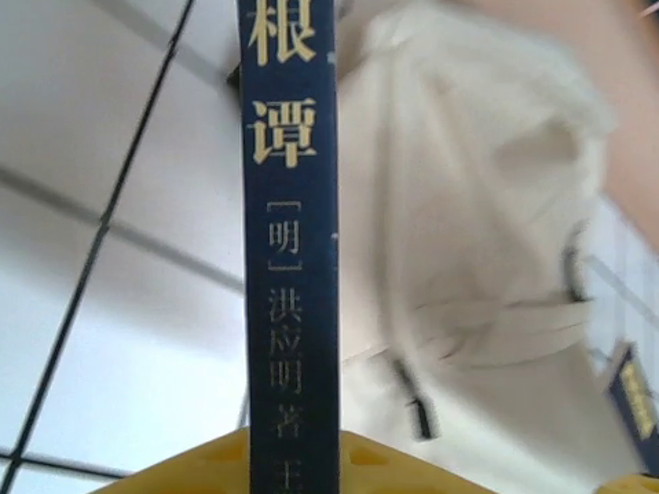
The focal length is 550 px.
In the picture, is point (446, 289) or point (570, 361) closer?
point (446, 289)

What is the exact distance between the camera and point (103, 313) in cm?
22.7

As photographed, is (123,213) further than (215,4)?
No

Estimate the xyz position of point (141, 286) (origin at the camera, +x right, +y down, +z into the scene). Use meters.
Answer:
(-0.086, 0.018, 0.241)

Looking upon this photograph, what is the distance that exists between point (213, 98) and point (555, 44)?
25.8cm

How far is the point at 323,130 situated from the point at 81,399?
0.206 m

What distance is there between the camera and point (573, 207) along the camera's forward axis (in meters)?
0.446

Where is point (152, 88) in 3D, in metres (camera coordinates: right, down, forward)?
(-0.086, -0.077, 0.259)

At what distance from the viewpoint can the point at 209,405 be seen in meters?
0.257

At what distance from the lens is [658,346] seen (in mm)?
741

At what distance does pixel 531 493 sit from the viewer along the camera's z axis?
360 millimetres

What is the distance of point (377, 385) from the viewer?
1.001ft

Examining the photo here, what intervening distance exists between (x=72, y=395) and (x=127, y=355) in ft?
0.092

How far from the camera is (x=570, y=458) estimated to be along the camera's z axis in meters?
0.377

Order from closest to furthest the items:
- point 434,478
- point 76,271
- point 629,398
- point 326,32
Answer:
1. point 326,32
2. point 434,478
3. point 76,271
4. point 629,398

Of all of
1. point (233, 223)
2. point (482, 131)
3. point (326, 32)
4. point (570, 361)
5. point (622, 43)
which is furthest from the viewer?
point (622, 43)

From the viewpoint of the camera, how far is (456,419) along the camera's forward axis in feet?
1.051

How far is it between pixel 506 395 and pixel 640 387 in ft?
1.272

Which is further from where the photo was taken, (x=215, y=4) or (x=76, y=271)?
(x=215, y=4)

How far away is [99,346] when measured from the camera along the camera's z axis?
0.735ft

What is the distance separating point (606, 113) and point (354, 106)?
290mm

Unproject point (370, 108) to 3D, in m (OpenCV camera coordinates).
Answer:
(0.022, -0.077, 0.305)

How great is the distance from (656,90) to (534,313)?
0.304 meters
